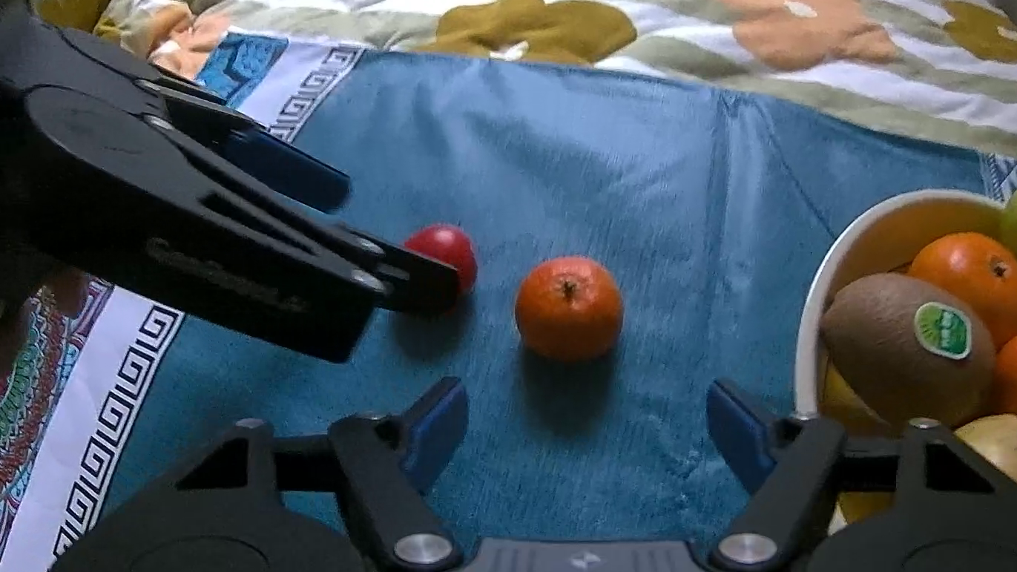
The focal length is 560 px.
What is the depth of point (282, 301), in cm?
11.6
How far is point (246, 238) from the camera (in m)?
0.10
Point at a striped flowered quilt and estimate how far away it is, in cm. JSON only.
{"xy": [825, 10], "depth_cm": 68.5}
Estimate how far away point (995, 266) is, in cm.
16.6
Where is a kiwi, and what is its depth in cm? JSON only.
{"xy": [907, 345], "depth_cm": 14.4}
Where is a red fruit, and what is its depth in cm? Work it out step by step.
Location: (441, 241)
Endpoints: (421, 229), (476, 273)
Size in the image = √((476 - 421)² + (273 - 229)²) = 70 px
Physical size ≈ 2.7 cm
Distance from the camera = focal length × physical size / size in the image = 560 × 2.7 / 70 = 21.6 cm
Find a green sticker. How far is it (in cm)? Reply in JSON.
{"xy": [940, 328], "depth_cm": 14.3}
